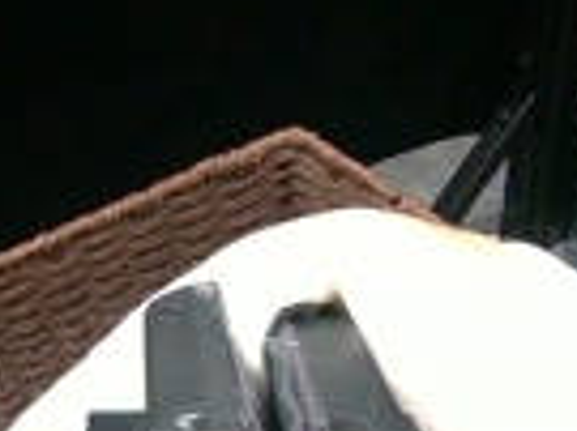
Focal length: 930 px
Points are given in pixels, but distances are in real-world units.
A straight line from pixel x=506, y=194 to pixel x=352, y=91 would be 1 ft long.
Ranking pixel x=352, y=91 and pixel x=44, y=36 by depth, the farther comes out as pixel x=352, y=91.
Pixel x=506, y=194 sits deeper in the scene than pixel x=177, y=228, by 4 ft.
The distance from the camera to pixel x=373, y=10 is 5 ft.
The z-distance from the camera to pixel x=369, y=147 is 5 ft.
